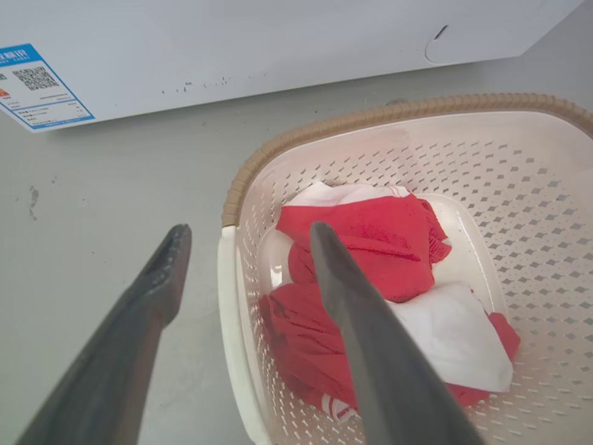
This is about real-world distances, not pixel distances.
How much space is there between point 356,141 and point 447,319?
181 mm

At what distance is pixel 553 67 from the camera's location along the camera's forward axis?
1.515 ft

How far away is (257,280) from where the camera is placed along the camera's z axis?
287 mm

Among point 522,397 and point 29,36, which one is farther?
point 522,397

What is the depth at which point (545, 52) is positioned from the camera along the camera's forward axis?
18.39 inches

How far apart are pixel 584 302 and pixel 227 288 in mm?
308

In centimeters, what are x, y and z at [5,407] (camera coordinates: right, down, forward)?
(-30.5, 19.8, 27.5)

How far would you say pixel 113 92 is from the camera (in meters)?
0.30

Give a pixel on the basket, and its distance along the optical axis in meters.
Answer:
(545, 247), 0.307 meters

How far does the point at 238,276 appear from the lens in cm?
19.1

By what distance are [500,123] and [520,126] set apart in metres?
0.02

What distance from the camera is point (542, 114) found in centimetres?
25.0

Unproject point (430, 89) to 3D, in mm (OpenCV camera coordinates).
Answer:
(182, -181, 428)

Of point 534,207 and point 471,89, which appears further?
point 471,89

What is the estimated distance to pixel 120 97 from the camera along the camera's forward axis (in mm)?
307

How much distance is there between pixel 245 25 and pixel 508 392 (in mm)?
402

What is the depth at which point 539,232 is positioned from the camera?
0.31 metres

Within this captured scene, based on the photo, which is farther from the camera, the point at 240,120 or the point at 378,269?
the point at 240,120
